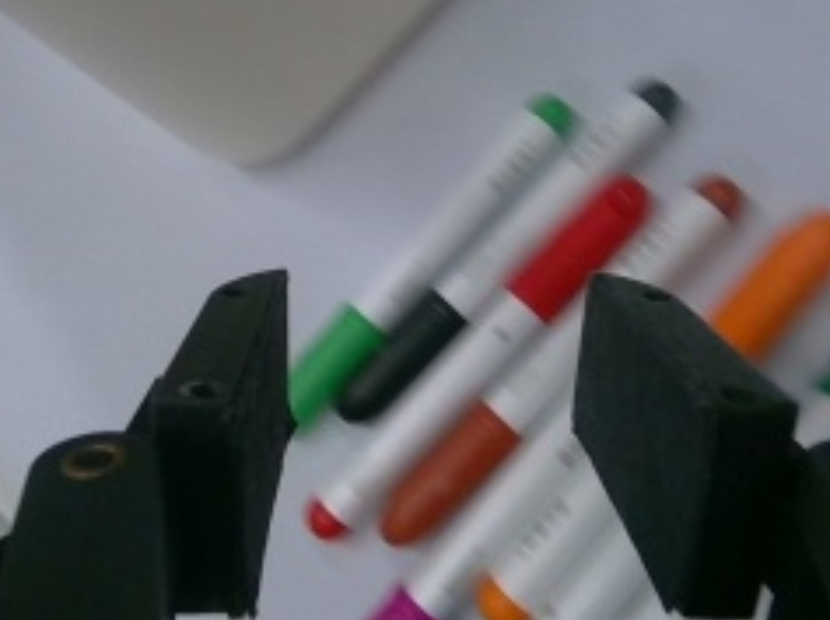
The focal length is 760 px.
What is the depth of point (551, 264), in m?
0.21
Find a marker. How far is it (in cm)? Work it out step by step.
Pixel: (614, 141)
Edges: (338, 412), (667, 87)
Span in pixels = √((667 − 338)² + (412 − 87)²) = 462 px
Actual span ≈ 13.6 cm
Distance = focal length × actual span ÷ span in pixels = 760 × 13.6 ÷ 462 = 22.4 cm
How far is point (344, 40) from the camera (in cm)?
24.8
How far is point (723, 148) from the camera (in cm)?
22.0
